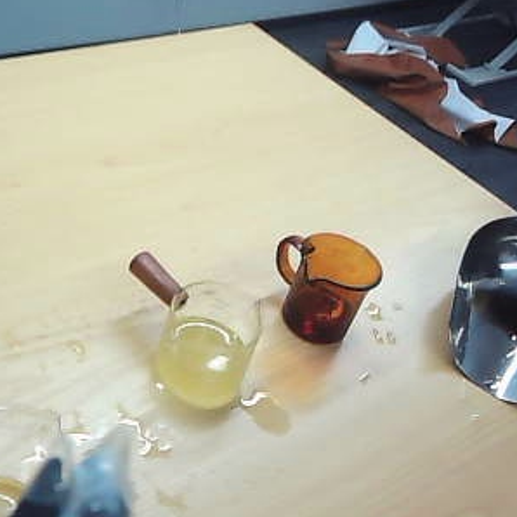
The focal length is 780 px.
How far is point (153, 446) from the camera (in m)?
0.477
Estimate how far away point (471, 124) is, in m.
2.434
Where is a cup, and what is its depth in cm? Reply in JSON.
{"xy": [337, 269], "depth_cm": 56.2}
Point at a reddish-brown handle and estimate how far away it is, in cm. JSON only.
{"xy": [144, 268], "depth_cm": 53.6}
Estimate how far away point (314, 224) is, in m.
0.688
